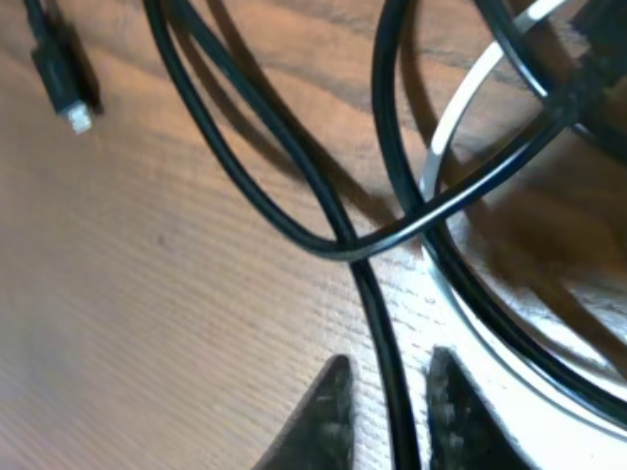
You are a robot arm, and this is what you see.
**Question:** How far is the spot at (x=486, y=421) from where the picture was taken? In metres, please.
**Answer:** 0.068

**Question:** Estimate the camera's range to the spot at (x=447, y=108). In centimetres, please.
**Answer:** 10.2

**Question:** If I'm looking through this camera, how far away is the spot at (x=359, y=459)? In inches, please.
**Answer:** 5.8

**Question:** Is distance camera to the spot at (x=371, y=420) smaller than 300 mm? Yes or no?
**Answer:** yes

